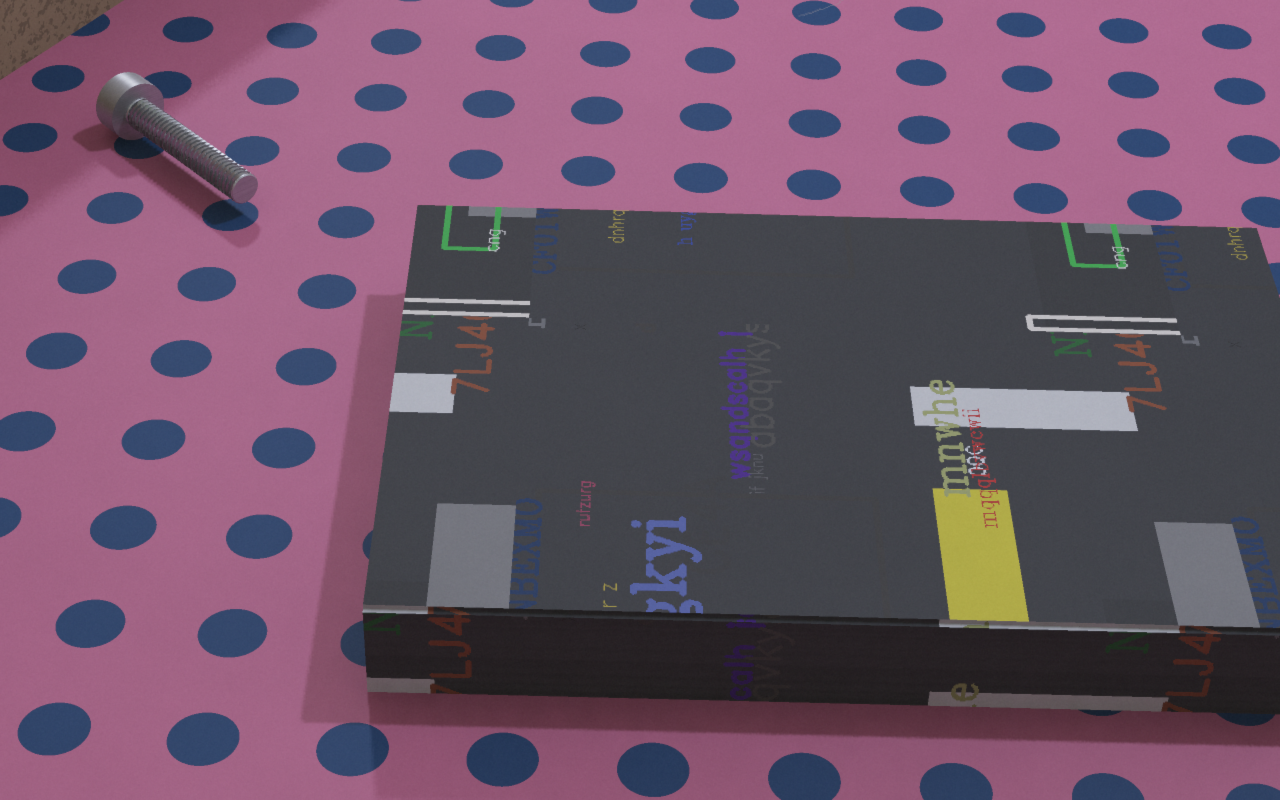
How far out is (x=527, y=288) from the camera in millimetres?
521

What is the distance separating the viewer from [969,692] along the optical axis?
45.6 cm

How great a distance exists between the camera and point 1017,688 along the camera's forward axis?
1.494 feet

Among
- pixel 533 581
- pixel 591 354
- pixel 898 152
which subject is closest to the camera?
pixel 533 581

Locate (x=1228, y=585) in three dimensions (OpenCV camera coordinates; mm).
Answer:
(111, 35, 455)

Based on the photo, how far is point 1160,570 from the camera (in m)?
0.457

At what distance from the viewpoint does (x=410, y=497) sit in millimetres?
467

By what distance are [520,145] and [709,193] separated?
1.99 inches

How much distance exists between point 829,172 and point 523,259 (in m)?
0.103

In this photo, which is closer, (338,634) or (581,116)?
(338,634)

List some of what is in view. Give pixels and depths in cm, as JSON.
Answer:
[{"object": "bolt", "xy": [148, 118], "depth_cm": 58.9}]

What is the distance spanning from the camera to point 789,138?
60.9 cm

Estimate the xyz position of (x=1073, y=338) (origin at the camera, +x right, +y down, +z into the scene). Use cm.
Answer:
(9.2, -1.3, 51.2)

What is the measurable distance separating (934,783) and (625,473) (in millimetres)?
86

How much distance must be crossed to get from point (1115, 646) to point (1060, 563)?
0.020 m

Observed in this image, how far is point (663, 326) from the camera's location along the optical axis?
20.14 inches

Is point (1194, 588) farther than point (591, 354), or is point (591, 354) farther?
point (591, 354)

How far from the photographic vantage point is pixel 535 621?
445 mm
